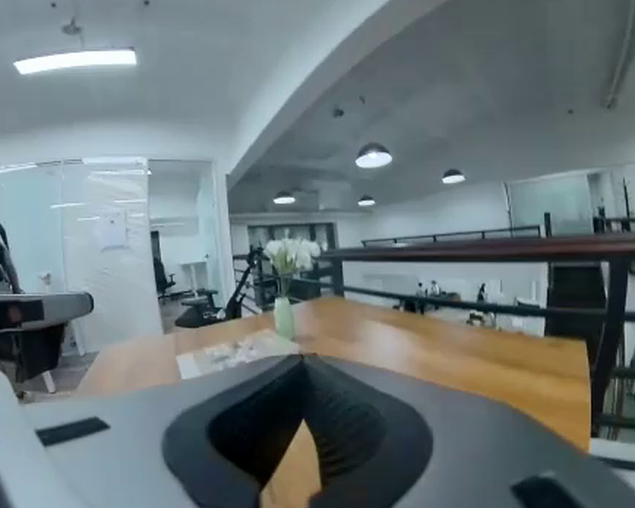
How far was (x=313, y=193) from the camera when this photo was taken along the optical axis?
622.0 centimetres

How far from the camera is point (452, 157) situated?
5.50 meters

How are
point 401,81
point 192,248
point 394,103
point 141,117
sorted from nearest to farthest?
point 141,117 < point 401,81 < point 394,103 < point 192,248

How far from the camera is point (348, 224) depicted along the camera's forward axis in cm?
828.3

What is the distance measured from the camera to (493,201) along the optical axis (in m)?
5.17

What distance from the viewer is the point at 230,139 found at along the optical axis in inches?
111.61

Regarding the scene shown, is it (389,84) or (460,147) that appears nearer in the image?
(389,84)

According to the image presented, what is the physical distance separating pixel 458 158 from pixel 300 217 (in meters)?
4.93

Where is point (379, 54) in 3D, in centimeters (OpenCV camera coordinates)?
(91.5, -275.8, 241.2)

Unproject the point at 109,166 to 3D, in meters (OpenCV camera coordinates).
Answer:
(-2.604, -1.103, 1.991)

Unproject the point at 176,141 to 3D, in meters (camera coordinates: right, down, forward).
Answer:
(-1.889, -1.527, 2.448)

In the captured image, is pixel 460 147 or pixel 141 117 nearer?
pixel 141 117

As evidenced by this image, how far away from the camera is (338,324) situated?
762 millimetres

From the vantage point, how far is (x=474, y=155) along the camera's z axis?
16.536ft

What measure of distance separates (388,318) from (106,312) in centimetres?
328.3

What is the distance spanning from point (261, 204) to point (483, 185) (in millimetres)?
6288

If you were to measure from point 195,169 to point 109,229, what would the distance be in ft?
4.79

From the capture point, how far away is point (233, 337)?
2.226 feet

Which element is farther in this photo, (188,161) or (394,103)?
(394,103)

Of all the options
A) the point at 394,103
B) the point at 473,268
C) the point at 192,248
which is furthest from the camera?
the point at 473,268

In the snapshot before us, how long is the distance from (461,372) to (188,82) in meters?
3.90

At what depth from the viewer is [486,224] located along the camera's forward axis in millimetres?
5460

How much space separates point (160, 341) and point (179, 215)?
4411 millimetres
